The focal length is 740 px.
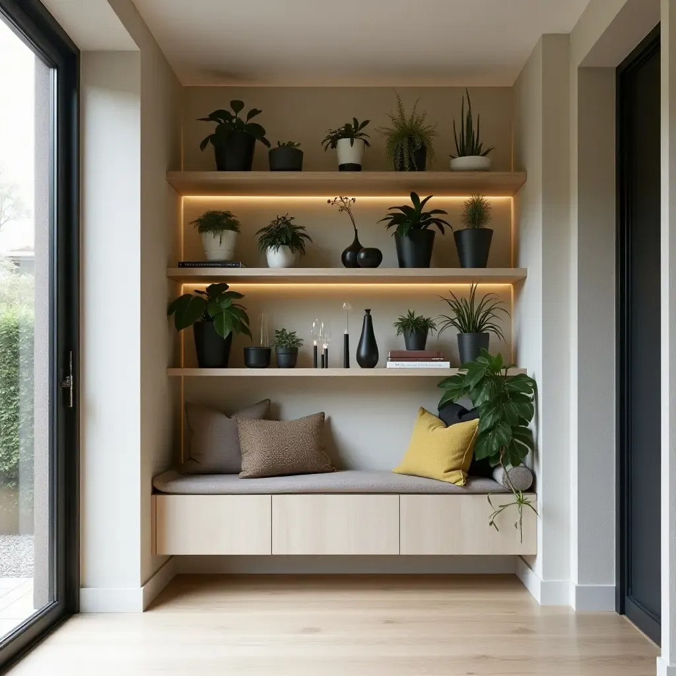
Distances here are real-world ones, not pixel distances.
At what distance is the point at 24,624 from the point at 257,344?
1849 millimetres

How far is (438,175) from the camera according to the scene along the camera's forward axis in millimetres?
3842

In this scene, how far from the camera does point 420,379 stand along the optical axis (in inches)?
165

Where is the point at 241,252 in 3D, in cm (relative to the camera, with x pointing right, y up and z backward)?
(-55, 49, -425)

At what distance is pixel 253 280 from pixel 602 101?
6.44ft

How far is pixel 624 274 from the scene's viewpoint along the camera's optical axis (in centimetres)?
337

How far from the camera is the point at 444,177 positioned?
385cm

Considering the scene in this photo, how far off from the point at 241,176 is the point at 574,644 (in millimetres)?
2680

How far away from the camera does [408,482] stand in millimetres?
3656

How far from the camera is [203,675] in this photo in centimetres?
271

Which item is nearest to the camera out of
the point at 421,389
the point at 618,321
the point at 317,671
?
the point at 317,671

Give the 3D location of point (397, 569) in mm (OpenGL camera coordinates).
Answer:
(324, -1269, -4062)

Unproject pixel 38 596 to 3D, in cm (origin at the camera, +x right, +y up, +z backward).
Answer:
(-123, -106, -305)

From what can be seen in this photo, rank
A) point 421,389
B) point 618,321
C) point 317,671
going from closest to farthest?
point 317,671
point 618,321
point 421,389

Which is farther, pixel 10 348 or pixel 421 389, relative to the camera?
pixel 421 389

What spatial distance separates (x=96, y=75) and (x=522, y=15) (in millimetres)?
1952

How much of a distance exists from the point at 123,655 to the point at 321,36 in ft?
9.42

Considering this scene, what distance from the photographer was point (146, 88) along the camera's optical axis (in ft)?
11.4

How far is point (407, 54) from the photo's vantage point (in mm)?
3787

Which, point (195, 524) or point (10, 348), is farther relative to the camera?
point (195, 524)

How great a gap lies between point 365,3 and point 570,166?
48.4 inches

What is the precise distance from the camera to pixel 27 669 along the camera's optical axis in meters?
2.71

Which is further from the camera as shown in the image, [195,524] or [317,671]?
[195,524]
